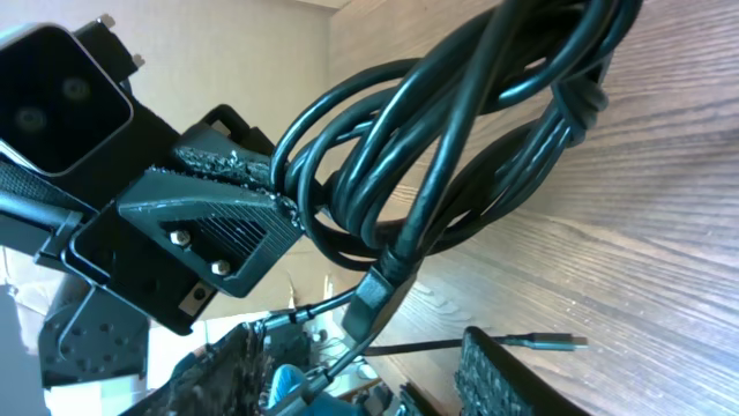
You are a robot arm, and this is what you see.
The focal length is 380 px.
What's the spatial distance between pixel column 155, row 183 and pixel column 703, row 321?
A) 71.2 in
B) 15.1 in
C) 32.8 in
B
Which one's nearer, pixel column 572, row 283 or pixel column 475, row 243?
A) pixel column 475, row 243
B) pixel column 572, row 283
B
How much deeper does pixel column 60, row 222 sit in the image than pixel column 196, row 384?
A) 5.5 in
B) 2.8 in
A
